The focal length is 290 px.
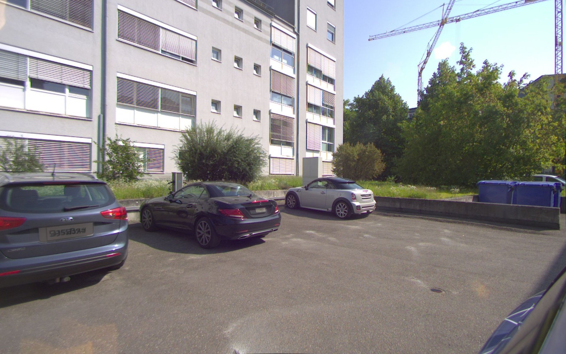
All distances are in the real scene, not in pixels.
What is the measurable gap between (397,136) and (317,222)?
29.8m

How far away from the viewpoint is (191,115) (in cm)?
1660

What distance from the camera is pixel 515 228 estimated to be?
26.4 feet

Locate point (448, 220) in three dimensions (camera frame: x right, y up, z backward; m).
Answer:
(5.35, -1.44, -9.26)

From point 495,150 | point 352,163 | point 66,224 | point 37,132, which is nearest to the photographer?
point 66,224

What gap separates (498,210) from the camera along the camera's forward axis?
29.0 feet

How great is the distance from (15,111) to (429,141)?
810 inches

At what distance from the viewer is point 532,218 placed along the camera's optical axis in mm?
8257

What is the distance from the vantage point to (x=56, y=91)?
1473 centimetres

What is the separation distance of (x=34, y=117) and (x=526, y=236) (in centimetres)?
1651

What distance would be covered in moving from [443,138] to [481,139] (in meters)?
1.96

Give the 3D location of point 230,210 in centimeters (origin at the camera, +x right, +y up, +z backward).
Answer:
(-95, -69, -569)

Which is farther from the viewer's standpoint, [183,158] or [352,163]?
[352,163]

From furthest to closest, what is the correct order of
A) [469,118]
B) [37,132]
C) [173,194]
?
1. [469,118]
2. [37,132]
3. [173,194]

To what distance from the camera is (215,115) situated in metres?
17.6

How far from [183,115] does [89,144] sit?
492 centimetres

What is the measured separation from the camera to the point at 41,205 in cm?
367

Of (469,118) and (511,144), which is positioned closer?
(511,144)

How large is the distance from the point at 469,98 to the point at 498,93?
1.35 meters

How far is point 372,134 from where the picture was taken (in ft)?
112

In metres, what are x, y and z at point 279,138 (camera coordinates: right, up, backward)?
(0.03, 2.49, -21.67)

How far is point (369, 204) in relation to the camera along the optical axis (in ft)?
33.4

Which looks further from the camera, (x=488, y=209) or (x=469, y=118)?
(x=469, y=118)
